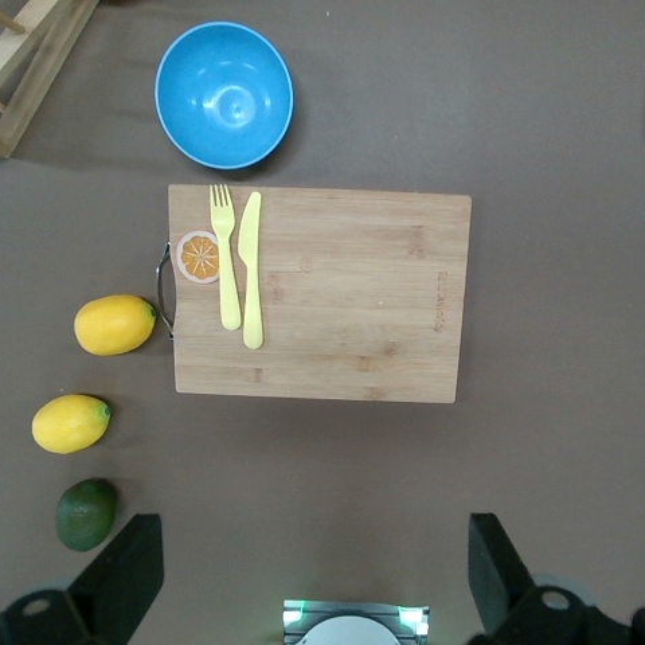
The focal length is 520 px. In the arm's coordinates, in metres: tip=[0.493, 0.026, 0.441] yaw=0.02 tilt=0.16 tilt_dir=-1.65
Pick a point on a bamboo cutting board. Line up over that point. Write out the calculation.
Bamboo cutting board: at (362, 268)
Spot straight below the gripper: (346, 288)
Offset right in the picture ~ 0.018 m
Offset up in the picture ~ 0.022 m
Picture right, in the arm's axes = (cos(yaw), sin(yaw)) = (cos(0.02), sin(0.02)) = (1.000, 0.020)
Picture up, in the arm's axes = (-sin(yaw), cos(yaw)) = (-0.020, 1.000)
Move = offset right * picture right + offset up * picture up = 0.018 * (1.000, 0.020) + 0.022 * (-0.020, 1.000) = (0.018, 0.022) m
Target = tip + move = (0.493, 0.026) + (0.018, 0.022) = (0.511, 0.048) m
Distance to move = sqrt(0.018**2 + 0.022**2) = 0.028 m
Lined up before the move (within 0.02 m)? 0.028 >= 0.02, so no
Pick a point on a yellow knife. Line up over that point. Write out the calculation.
Yellow knife: at (247, 238)
Spot straight below the gripper: (346, 288)
Offset right in the picture ~ -0.107 m
Offset up in the picture ~ 0.057 m
Picture right, in the arm's axes = (cos(yaw), sin(yaw)) = (cos(0.02), sin(0.02)) = (1.000, 0.020)
Picture up, in the arm's axes = (-sin(yaw), cos(yaw)) = (-0.020, 1.000)
Move = offset right * picture right + offset up * picture up = -0.107 * (1.000, 0.020) + 0.057 * (-0.020, 1.000) = (-0.108, 0.055) m
Target = tip + move = (0.493, 0.026) + (-0.108, 0.055) = (0.385, 0.081) m
Distance to move = sqrt((-0.108)**2 + 0.055**2) = 0.121 m
Lined up before the move (within 0.02 m)? 0.121 >= 0.02, so no
